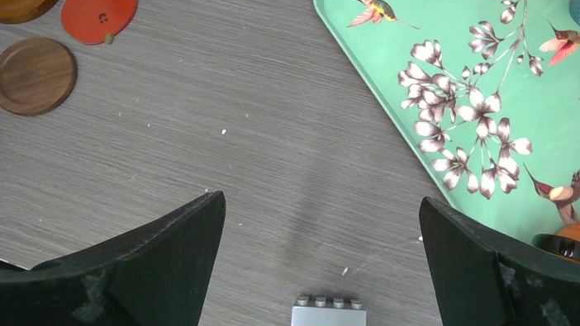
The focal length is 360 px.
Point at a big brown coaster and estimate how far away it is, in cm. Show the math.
Position in the image: (35, 70)
Edges: (2, 107), (64, 46)
Size in pixels = √((64 - 2)² + (107 - 46)²) = 87 px
True size ≈ 8.9 cm
Depth = focal length × true size / size in pixels = 360 × 8.9 / 87 = 36.8 cm
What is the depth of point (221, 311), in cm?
33.6
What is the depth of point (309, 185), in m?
0.358
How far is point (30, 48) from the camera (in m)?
0.387
